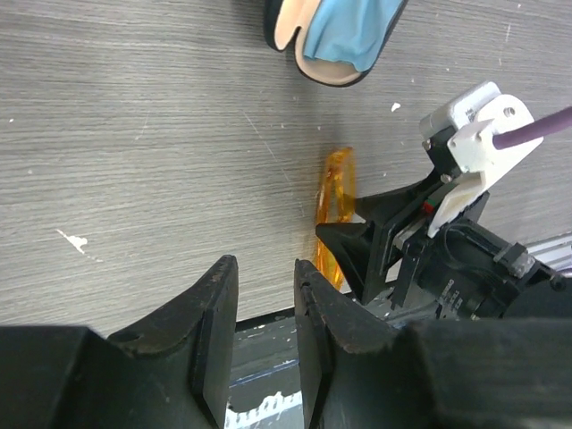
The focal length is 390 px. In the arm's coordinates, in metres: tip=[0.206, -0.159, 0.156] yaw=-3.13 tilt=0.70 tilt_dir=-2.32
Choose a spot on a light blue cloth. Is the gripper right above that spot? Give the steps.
Light blue cloth: pixel (348, 29)
Where the gripper would land: (162, 174)
Offset right in the picture: about 0.125 m
Offset up in the picture: about 0.093 m
Picture right, in the arm's axes = (cos(yaw), sin(yaw)) = (cos(-3.13), sin(-3.13)) = (-1.000, -0.012)
Picture up, in the arm's axes = (-sin(yaw), cos(yaw)) = (0.012, -1.000)
Move = offset right * picture right + offset up * picture up = 0.125 * (-1.000, -0.012) + 0.093 * (0.012, -1.000) = (-0.124, -0.095) m
New position = tip + move = (0.206, -0.159) + (-0.124, -0.095) = (0.082, -0.254) m
Distance to move = sqrt((-0.124)^2 + (-0.095)^2) = 0.156 m
Lined up (within 0.02 m)? 0.156 >= 0.02, so no
